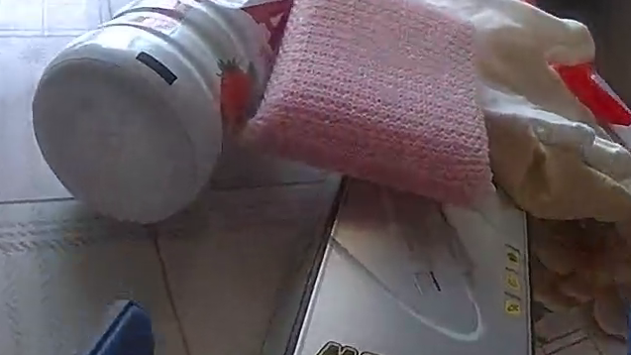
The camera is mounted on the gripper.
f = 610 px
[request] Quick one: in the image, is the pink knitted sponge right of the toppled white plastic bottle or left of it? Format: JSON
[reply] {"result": "right"}
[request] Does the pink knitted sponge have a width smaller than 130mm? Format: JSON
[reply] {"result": true}
